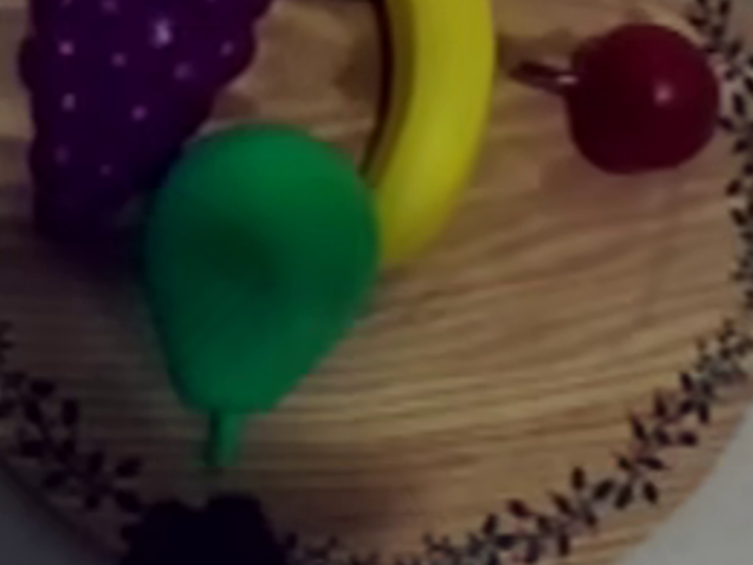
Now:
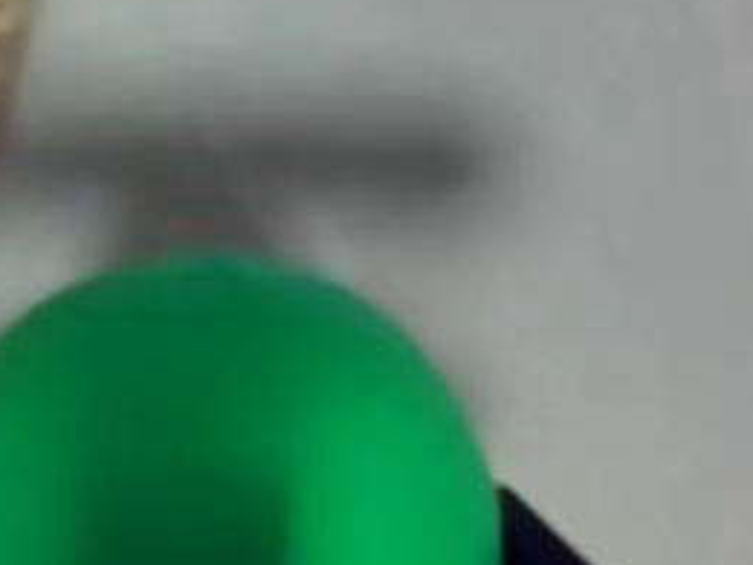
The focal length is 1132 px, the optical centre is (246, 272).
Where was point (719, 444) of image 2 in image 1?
out of view
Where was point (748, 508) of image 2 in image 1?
out of view
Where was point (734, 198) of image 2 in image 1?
out of view
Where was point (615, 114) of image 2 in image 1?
out of view
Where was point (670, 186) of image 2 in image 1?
out of view
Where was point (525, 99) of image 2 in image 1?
out of view
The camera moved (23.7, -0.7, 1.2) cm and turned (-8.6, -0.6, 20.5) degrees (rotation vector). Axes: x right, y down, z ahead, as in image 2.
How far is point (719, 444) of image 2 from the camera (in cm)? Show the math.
In image 1: out of view, so can't triangulate
Depth ≈ 37.6 cm
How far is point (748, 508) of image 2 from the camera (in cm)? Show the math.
In image 1: out of view, so can't triangulate
Depth ≈ 37.8 cm
